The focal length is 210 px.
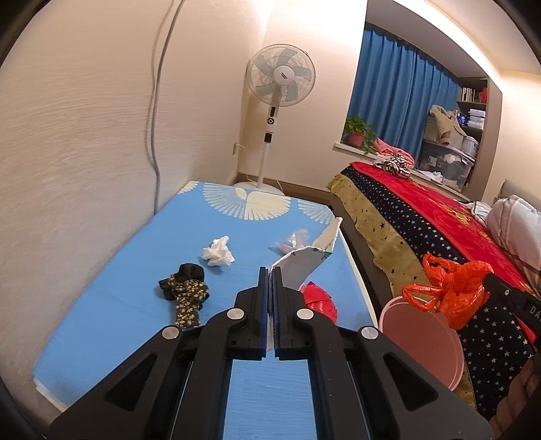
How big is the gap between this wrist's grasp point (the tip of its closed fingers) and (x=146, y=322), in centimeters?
21.4

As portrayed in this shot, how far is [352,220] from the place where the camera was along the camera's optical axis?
3.215 feet

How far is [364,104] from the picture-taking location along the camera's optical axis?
1.918 metres

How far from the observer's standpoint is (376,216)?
759 mm

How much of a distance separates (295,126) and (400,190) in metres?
1.064

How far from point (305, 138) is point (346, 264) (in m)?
1.369

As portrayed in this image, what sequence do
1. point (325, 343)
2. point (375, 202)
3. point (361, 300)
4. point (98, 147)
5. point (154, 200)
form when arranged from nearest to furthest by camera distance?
point (325, 343) → point (98, 147) → point (361, 300) → point (154, 200) → point (375, 202)

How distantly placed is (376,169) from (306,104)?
31.58 inches

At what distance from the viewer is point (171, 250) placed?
35.9cm

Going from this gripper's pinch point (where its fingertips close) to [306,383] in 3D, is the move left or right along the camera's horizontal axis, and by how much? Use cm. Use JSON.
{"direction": "right", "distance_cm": 4.4}

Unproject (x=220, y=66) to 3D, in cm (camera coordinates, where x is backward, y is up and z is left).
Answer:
(-60.3, 57.3, 18.5)

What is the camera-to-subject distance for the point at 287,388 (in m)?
0.185

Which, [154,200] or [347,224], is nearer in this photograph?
[154,200]

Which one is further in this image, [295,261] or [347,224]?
[347,224]

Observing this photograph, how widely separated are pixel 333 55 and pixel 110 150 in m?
1.731

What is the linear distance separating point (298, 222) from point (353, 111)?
2054 millimetres

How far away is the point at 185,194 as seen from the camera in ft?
1.844

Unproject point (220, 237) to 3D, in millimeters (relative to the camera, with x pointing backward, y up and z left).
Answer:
(-435, -35, 107)

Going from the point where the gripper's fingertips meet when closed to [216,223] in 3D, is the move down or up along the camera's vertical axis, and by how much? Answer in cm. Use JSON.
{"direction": "up", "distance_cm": 3.0}

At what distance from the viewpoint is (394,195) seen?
68.4cm

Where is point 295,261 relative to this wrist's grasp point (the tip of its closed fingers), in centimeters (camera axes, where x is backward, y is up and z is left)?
(-1.4, 0.7, -1.8)

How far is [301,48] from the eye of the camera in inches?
47.30

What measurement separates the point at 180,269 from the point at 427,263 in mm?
342

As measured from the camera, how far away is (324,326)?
0.071 m

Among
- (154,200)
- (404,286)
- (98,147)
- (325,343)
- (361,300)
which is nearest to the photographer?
(325,343)

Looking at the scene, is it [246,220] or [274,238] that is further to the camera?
[246,220]

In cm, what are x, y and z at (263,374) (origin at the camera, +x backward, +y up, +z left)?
(-19.9, -18.2, 0.8)
